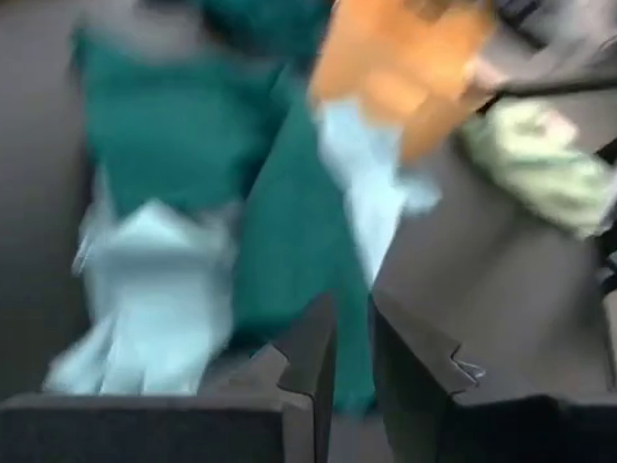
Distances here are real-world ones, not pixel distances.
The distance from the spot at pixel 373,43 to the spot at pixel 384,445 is 13.8 in.
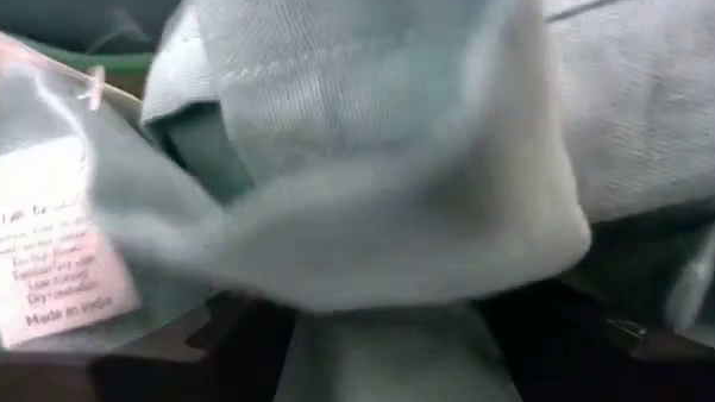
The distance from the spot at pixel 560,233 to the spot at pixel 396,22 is 1.7 in.
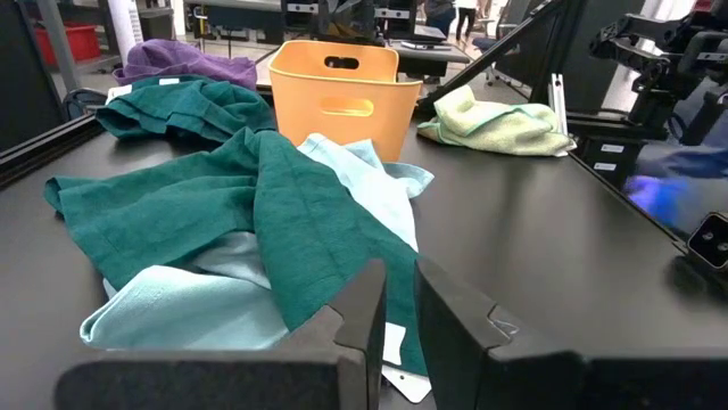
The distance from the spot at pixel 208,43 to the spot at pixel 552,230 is 46.5 in.
